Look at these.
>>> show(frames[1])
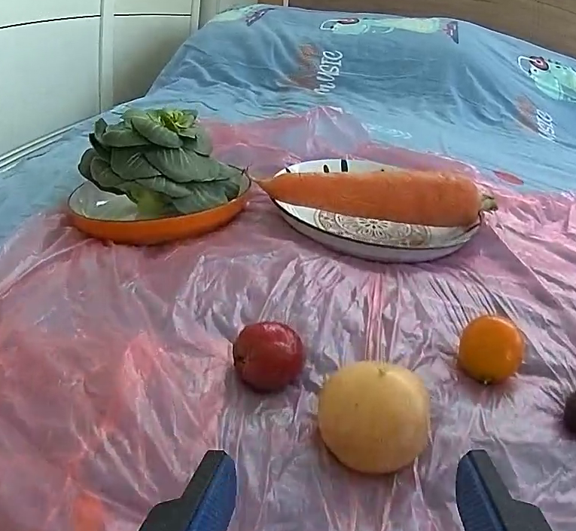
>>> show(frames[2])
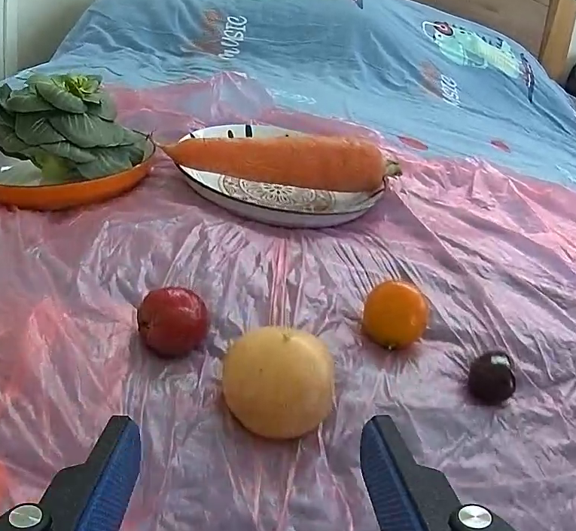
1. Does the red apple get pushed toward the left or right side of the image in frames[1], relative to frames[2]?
Right
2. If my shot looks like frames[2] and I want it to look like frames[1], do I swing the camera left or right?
Left
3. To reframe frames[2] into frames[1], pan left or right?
Left
